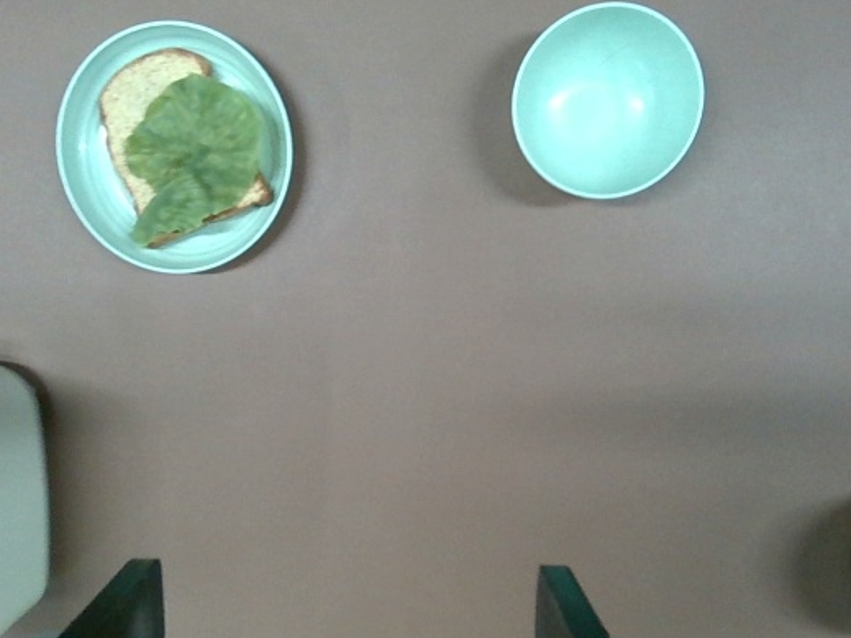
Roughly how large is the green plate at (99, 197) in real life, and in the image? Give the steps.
True size ~ 19.9 cm
Edge pixels: (174, 22), (174, 273)
Size in pixels = 273 - 22 = 251 px
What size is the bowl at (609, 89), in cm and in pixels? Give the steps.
True size ~ 13.6 cm
Edge pixels: (541, 34), (673, 166)
Size in pixels = sqrt((673 - 541)**2 + (166 - 34)**2) = 187 px
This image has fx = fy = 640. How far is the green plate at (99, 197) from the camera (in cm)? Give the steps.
Distance = focal length * true size / size in pixels = 640 * 19.9 / 251 = 50.7 cm
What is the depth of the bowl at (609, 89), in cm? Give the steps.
Distance = focal length * true size / size in pixels = 640 * 13.6 / 187 = 46.5 cm
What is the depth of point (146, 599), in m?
0.142
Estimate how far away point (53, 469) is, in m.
0.606
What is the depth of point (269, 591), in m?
0.610
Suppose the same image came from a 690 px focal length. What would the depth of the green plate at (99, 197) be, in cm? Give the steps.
Distance = focal length * true size / size in pixels = 690 * 19.9 / 251 = 54.7 cm
